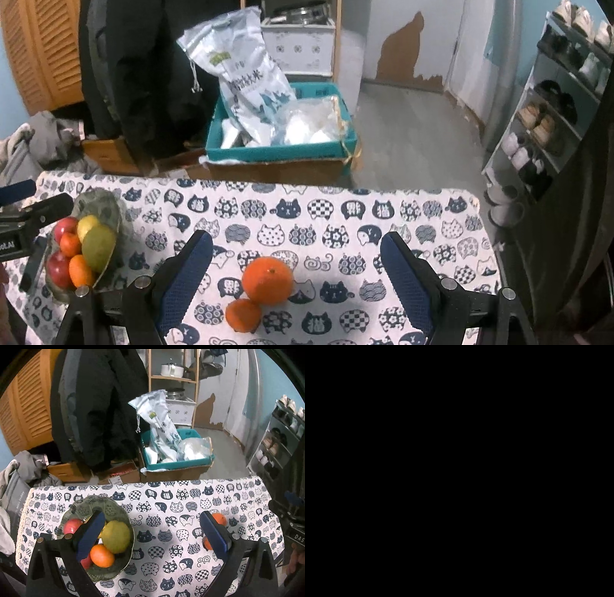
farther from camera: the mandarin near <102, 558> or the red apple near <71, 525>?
the red apple

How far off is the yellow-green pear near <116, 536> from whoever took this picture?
22.1 centimetres

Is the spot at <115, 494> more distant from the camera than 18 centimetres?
yes

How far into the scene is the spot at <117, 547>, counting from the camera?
21.5 centimetres

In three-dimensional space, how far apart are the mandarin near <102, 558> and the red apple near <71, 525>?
11.8 centimetres

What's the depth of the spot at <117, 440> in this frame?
57.0 centimetres

